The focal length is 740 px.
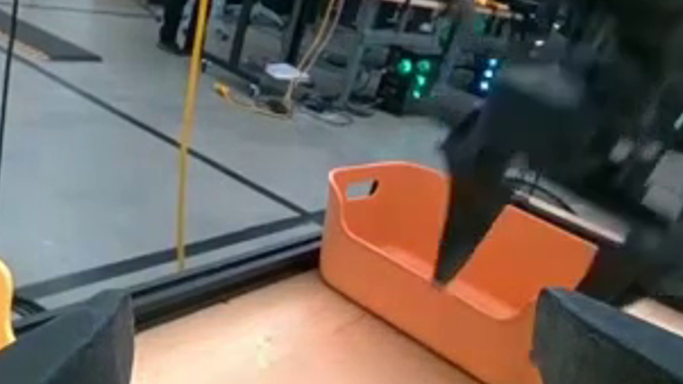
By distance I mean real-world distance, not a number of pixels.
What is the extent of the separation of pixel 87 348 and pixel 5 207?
6.791 ft

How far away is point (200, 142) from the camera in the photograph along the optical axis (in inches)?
115.01

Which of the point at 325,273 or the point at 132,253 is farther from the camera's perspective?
the point at 132,253

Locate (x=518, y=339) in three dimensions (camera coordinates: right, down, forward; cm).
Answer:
(10.5, 8.9, 45.7)

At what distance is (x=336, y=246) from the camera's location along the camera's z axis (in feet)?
1.693

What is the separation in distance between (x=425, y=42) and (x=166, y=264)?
259.7 centimetres

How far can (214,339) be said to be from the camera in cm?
42.5

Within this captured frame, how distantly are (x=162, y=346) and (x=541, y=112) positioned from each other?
23.5cm

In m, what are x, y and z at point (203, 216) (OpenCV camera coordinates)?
(-0.446, 0.080, 2.320)

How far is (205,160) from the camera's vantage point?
2.765m

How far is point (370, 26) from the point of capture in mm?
3901

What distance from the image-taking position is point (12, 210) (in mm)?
1946

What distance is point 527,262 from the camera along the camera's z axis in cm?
59.0

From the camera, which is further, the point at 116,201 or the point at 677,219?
the point at 116,201

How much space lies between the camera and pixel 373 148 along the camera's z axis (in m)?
3.472

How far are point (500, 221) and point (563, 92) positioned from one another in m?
0.301

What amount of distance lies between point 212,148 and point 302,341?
2481 mm

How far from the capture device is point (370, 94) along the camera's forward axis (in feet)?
13.661

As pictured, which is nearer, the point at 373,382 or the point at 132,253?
the point at 373,382

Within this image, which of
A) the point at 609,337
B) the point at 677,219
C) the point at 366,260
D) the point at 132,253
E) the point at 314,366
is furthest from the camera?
the point at 132,253

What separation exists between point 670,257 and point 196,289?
264 millimetres

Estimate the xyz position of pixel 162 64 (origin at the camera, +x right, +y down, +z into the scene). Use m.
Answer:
(-0.956, -0.673, 3.817)

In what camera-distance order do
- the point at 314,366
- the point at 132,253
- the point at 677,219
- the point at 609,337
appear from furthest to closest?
the point at 132,253 > the point at 314,366 > the point at 677,219 > the point at 609,337
